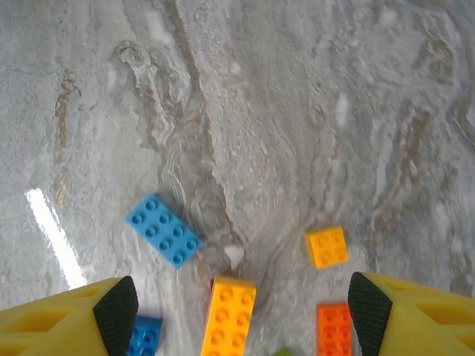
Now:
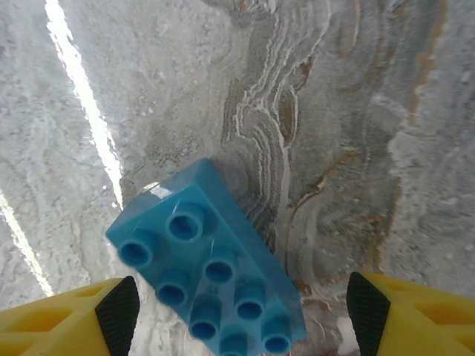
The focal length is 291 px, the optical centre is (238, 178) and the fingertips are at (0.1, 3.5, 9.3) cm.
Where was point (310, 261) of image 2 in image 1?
[203, 224]
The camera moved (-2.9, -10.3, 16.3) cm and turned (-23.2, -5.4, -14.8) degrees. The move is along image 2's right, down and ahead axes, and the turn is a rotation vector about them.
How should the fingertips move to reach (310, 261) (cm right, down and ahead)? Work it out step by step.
Same point in image 1: (203, 224)
Lens distortion: small
Without the rotation = (203, 224) rotated by (23.2, 5.4, 14.8) degrees = (235, 98)
Parallax in y = 98 - 261 = -163 px
Pixels from centre = 98 - 178 = -80 px
Depth = (focal length · move down - pixels from centre · move ahead) / parallax = (291 · (-10.3) - (-80) · 16.3) / (-163) = (-2997.3 - (-1304)) / (-163) = -1693.3 / (-163) = 10.4 cm
Right of the camera = (x - centre x) · depth / focal length = (310 - 238) · 10.4 / 291 = 2.6 cm
Down from the camera = (y - centre y) · depth / focal length = (261 - 178) · 10.4 / 291 = 3.0 cm
From the fingertips = (right, down, depth) - fingertips = (2.6, 3.0, 10.4) - (0.1, 3.5, 9.3) = (2.5, -0.5, 1.1) cm
Between the fingers? maybe
